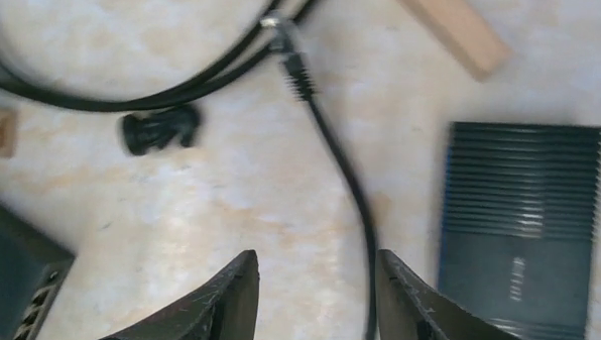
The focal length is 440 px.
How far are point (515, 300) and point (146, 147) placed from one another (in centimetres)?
20.6

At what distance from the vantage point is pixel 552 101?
20.9 cm

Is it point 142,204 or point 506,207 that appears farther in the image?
point 142,204

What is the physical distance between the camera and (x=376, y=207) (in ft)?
0.75

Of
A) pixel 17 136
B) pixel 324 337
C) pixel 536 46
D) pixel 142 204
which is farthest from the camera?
pixel 17 136

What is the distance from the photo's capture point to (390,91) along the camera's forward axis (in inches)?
9.02

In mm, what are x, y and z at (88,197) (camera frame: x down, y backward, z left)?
(17, -275, 130)

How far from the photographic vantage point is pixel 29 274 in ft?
0.84

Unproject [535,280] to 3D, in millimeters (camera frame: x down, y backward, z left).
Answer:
(49, -184, -105)

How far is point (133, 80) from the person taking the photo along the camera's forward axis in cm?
26.8

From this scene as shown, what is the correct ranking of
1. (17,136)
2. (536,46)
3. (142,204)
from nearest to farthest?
(536,46)
(142,204)
(17,136)

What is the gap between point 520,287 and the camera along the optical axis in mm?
186

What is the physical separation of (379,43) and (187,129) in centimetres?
11.4

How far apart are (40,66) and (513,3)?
0.910 ft

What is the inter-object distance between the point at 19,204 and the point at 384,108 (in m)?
0.24

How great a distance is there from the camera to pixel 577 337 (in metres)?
0.18

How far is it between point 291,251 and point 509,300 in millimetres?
114

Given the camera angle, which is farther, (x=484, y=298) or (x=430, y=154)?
(x=430, y=154)

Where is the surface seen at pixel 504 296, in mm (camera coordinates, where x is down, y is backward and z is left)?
(57, -188, -92)

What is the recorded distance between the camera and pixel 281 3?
0.24 meters

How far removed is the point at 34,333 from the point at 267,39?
234 mm

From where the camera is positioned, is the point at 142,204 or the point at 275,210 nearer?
the point at 275,210

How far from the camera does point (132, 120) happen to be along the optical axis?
247 millimetres
